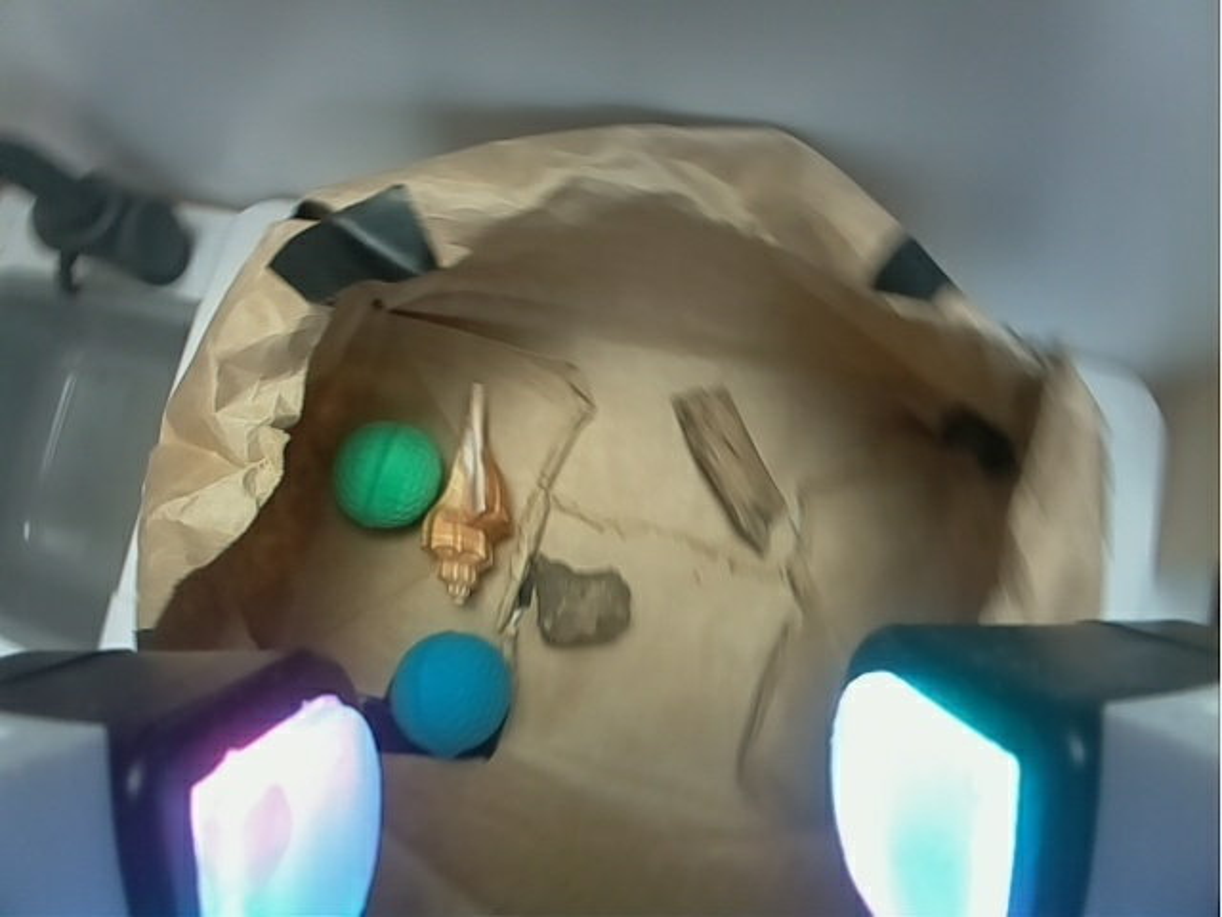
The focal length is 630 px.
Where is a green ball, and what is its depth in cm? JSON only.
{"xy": [390, 476], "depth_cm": 22.5}
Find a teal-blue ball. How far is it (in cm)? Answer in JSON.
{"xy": [449, 692], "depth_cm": 21.1}
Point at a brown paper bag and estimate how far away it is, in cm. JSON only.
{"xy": [231, 411], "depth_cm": 15.8}
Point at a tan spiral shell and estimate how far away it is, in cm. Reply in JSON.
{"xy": [470, 516], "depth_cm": 22.8}
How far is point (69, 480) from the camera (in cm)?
29.8
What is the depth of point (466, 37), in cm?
17.7
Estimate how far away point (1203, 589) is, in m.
0.234
